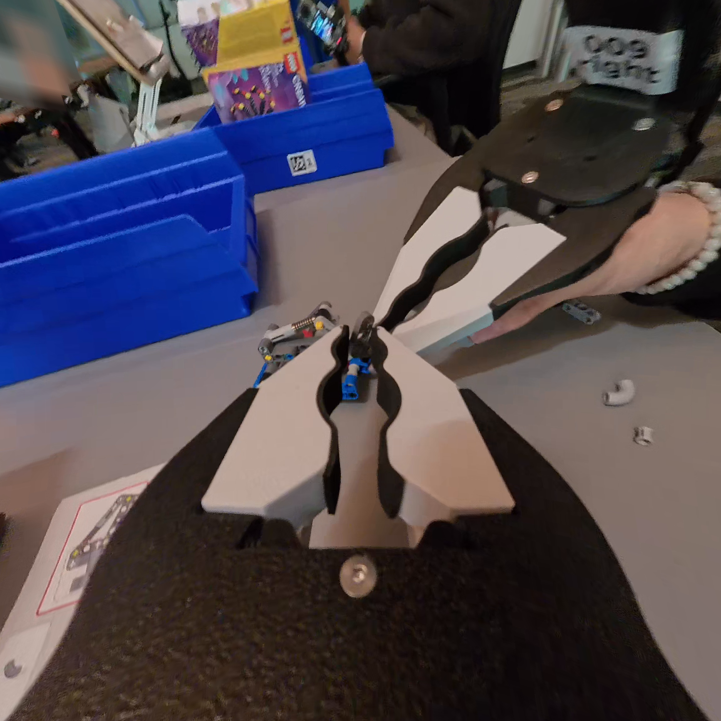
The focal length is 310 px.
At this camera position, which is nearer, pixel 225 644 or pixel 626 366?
pixel 225 644

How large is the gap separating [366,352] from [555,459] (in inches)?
4.80

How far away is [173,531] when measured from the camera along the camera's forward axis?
0.195ft

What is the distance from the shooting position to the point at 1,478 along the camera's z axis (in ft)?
0.736

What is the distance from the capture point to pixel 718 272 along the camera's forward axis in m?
0.162

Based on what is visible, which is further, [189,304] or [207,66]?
[207,66]

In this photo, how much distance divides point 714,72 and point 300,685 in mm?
228

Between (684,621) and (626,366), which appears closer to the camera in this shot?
(684,621)

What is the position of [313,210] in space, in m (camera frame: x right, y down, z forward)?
(-0.061, -0.193, 0.402)

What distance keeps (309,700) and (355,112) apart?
576 millimetres

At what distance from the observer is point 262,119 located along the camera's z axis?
44.4cm

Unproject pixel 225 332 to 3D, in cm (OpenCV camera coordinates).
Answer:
(-12.2, -2.5, 28.2)

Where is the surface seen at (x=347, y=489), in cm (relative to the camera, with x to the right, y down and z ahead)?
(-0.8, 7.5, 17.9)

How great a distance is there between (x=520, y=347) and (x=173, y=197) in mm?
408

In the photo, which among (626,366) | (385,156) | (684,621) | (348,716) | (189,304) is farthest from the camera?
(385,156)

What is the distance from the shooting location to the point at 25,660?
0.144 m

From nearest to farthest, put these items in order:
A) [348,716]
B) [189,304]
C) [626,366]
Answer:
[348,716] < [626,366] < [189,304]

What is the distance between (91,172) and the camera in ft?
1.107

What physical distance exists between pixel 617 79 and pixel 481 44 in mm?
799

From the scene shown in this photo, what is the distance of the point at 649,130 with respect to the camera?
124 mm

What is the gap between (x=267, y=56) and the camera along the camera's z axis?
0.429 meters

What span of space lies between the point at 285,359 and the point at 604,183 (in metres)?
0.186

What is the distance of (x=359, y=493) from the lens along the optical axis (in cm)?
17.7
